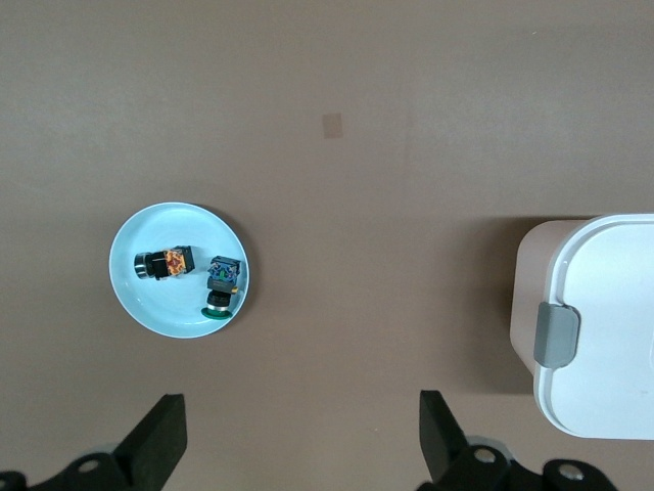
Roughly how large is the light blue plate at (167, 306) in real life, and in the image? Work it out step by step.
Actual size: about 18.4 cm
Edge pixels: (109, 270), (248, 270)
Size in pixels = 248 - 109 = 139 px
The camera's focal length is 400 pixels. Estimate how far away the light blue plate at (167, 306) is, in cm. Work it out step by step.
Depth = focal length * actual size / size in pixels = 400 * 18.4 / 139 = 52.9 cm
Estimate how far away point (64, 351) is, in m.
0.565
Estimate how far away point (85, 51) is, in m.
0.480
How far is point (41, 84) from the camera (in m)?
0.489
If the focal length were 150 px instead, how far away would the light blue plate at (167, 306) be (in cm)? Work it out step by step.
Depth = focal length * actual size / size in pixels = 150 * 18.4 / 139 = 19.9 cm
